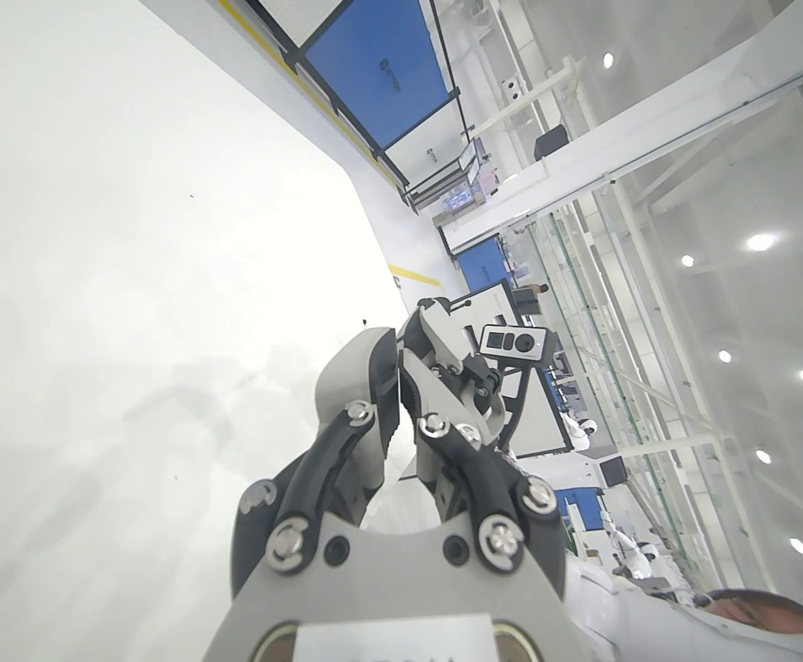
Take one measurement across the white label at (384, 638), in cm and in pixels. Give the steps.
True span: about 3.3 cm
Edge pixels: (296, 638), (493, 638)
Span in pixels = 493 - 296 = 197 px
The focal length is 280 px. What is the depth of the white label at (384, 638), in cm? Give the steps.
Depth = focal length * true span / span in pixels = 280 * 3.3 / 197 = 4.7 cm
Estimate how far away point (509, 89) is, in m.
3.318
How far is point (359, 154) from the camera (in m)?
2.366
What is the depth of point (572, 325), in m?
4.026
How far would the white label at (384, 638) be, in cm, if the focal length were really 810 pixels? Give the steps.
Depth = focal length * true span / span in pixels = 810 * 3.3 / 197 = 13.6 cm
